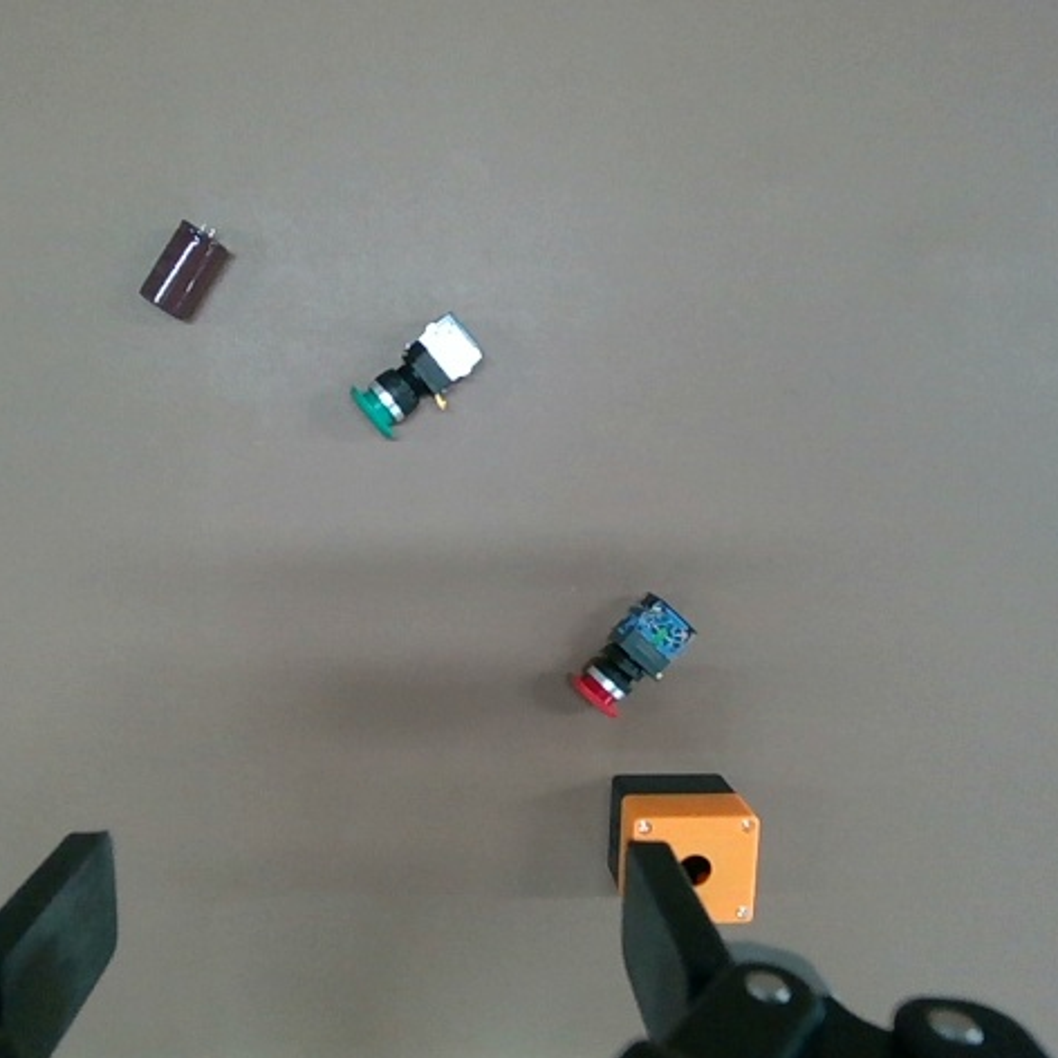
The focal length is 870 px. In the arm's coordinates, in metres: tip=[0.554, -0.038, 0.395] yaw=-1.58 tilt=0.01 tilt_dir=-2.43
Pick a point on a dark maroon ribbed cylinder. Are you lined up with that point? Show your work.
Dark maroon ribbed cylinder: at (175, 285)
Spot straight below the gripper: (405, 556)
Offset right in the picture ≈ -0.132 m
Offset up in the picture ≈ 0.167 m
Picture right, in the arm's axes = (cos(yaw), sin(yaw)) = (cos(-1.58), sin(-1.58)) = (-0.009, -1.000)
Picture up, in the arm's axes = (-sin(yaw), cos(yaw)) = (1.000, -0.009)
Move = offset right × picture right + offset up × picture up = -0.132 × (-0.009, -1.000) + 0.167 × (1.000, -0.009) = (0.168, 0.130) m
Target = tip + move = (0.554, -0.038) + (0.168, 0.130) = (0.722, 0.092) m
Length of the move = √(0.168² + 0.130²) = 0.212 m
Lined up (within 0.02 m)? 0.212 ≥ 0.02, so no
